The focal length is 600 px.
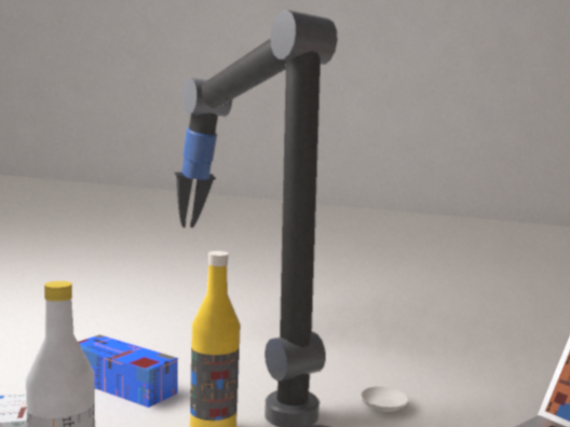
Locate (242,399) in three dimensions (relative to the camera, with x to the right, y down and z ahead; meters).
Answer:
(-0.079, 0.344, 1.110)

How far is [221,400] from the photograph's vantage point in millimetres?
941

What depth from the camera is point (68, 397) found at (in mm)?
716

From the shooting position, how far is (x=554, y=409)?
40.92 inches

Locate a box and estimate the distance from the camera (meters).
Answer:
(131, 370), 1.078 meters

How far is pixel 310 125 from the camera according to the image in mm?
967

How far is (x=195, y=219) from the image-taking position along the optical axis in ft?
4.558

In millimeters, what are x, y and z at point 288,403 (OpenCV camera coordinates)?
(6, 324, 1013)

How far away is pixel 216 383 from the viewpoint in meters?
0.934

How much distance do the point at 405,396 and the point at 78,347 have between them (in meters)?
0.622

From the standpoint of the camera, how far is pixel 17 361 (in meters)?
1.252

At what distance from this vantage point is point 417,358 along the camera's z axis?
1345 mm

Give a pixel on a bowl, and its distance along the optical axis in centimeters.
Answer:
(384, 398), 112.1 centimeters
